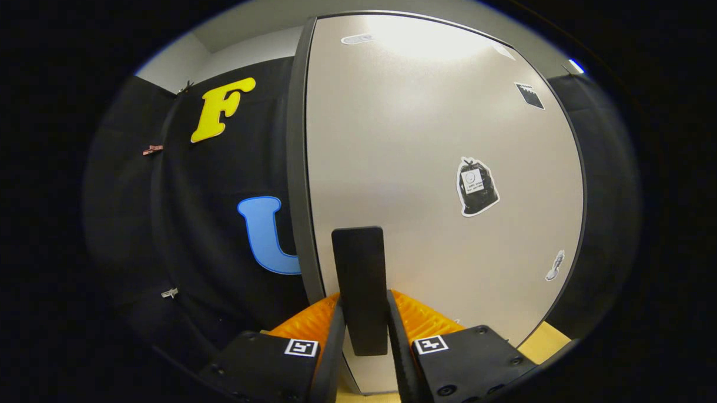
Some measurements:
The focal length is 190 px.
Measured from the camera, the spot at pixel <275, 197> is 535 mm away.
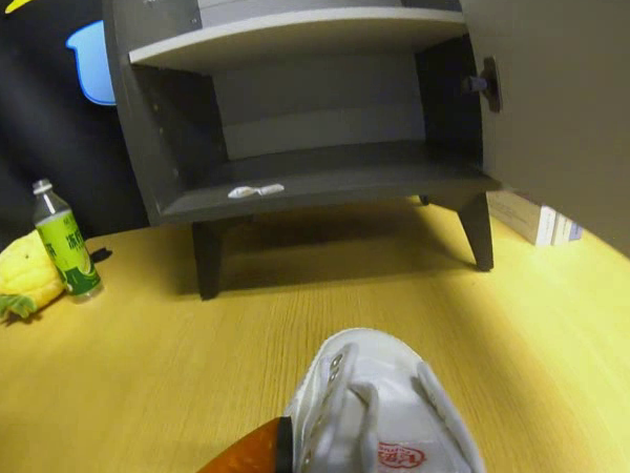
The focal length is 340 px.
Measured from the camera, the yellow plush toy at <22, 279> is 354 mm away.
